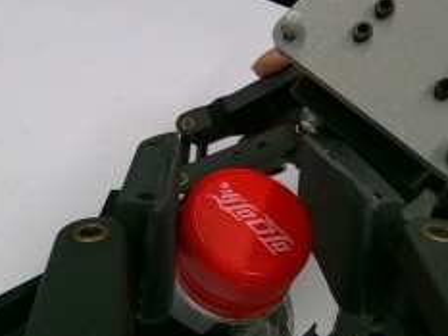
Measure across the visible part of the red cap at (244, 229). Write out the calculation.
True size ≈ 3.4 cm
Opposite edges: (244, 169), (244, 319)
Size in the image = 319 − 169 = 150 px
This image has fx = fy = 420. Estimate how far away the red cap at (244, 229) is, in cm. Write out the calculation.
Distance from the camera = focal length × true size ÷ size in the image = 420 × 3.4 ÷ 150 = 9.5 cm
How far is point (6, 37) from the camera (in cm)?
37.3
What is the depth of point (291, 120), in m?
0.18
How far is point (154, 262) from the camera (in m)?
0.08
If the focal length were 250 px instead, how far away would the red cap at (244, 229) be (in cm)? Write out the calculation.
Distance from the camera = focal length × true size ÷ size in the image = 250 × 3.4 ÷ 150 = 5.7 cm
